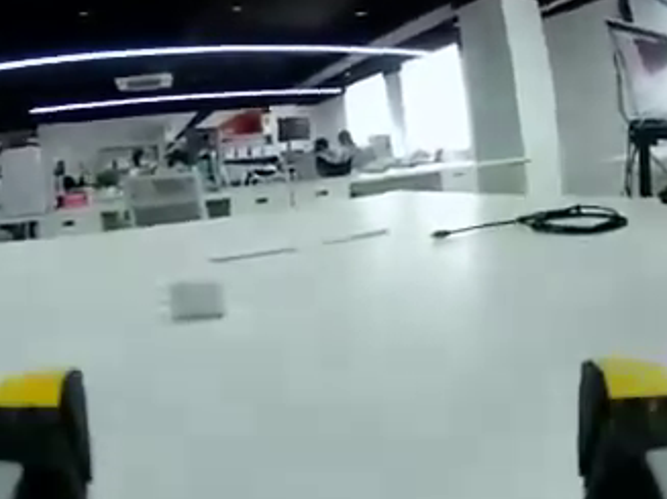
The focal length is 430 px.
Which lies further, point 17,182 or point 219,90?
point 219,90

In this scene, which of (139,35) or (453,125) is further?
(453,125)

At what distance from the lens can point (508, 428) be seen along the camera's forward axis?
177 millimetres

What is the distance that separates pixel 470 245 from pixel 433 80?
18.197 feet

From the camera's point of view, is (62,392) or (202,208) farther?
(202,208)

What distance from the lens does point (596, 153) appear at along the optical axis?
169.81 inches

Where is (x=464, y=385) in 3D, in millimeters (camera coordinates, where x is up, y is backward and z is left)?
(-78, -224, -71)

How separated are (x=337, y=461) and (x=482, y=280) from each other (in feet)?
0.903

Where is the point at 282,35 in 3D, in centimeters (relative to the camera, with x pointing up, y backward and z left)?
(265.5, -487.4, 64.3)

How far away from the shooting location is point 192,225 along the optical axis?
110.3cm

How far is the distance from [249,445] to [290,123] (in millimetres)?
5685

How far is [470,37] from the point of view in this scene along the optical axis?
14.832 feet

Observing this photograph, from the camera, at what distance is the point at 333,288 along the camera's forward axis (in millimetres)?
443

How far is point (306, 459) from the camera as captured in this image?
17.8 centimetres

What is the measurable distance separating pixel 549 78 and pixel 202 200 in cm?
418.7

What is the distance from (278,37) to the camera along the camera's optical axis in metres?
4.954

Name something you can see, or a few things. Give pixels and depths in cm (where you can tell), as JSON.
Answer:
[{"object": "cable", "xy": [568, 220]}, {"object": "white table", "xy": [339, 400], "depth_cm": 22.9}, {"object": "small white charger adapter", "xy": [196, 300], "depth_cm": 37.8}, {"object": "stand", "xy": [659, 84], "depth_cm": 73.8}]

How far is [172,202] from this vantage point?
216.0cm
